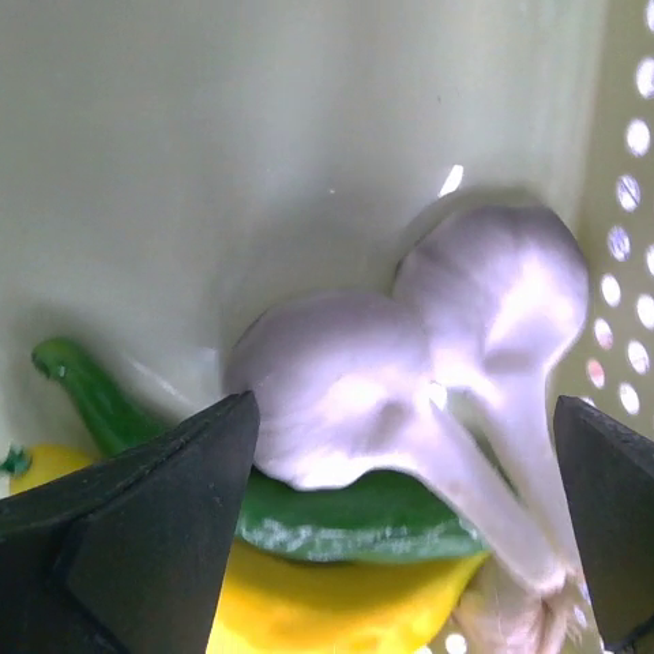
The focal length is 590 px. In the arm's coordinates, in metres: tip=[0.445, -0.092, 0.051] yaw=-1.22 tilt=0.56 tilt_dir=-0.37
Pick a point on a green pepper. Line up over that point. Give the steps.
Green pepper: at (356, 518)
Spot straight below the gripper: (390, 389)
Gap right in the image ~ -0.011 m
Gap up in the image ~ -0.045 m
Image right, in the arm's axes = (cos(yaw), sin(yaw)) = (cos(-1.22), sin(-1.22)) = (0.344, -0.939)
Image up, in the arm's axes = (-sin(yaw), cos(yaw)) = (0.939, 0.344)
Move = gap right * image right + gap up * image up = -0.011 * (0.344, -0.939) + (-0.045) * (0.939, 0.344) = (-0.046, -0.005) m
Target = tip + move = (0.445, -0.092) + (-0.046, -0.005) = (0.399, -0.097) m
Distance to move = sqrt((-0.046)**2 + (-0.005)**2) = 0.046 m
Lined up before the move (within 0.02 m)? 0.046 >= 0.02, so no
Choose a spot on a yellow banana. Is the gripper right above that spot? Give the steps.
Yellow banana: at (323, 600)
Spot straight below the gripper: (390, 389)
Gap right in the image ~ -0.023 m
Gap up in the image ~ -0.078 m
Image right, in the arm's axes = (cos(yaw), sin(yaw)) = (cos(-1.22), sin(-1.22)) = (0.344, -0.939)
Image up, in the arm's axes = (-sin(yaw), cos(yaw)) = (0.939, 0.344)
Move = gap right * image right + gap up * image up = -0.023 * (0.344, -0.939) + (-0.078) * (0.939, 0.344) = (-0.081, -0.005) m
Target = tip + move = (0.445, -0.092) + (-0.081, -0.005) = (0.364, -0.097) m
Distance to move = sqrt((-0.081)**2 + (-0.005)**2) = 0.081 m
Lined up (within 0.02 m)? 0.081 >= 0.02, so no
